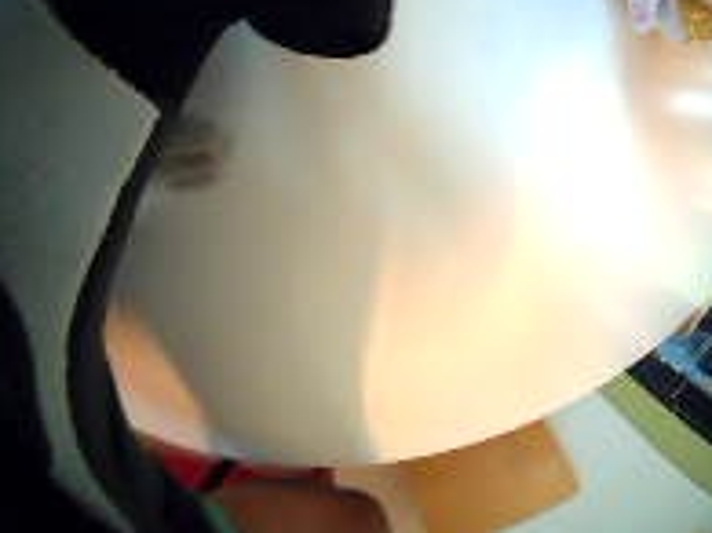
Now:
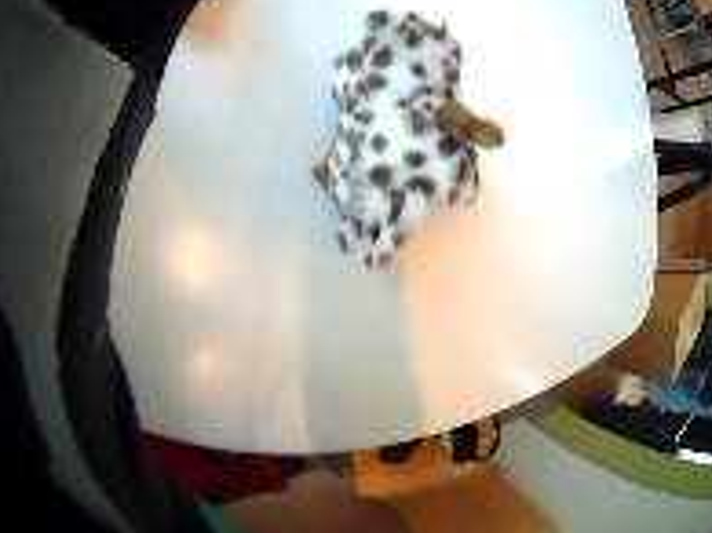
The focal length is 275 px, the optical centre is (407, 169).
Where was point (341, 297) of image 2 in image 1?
[577, 167]
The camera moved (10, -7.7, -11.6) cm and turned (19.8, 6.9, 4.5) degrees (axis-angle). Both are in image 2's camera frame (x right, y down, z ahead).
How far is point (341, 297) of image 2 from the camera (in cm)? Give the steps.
Same point in image 1: (577, 167)
Lens distortion: too large to triangulate
Depth by eye ~ 20.2 cm
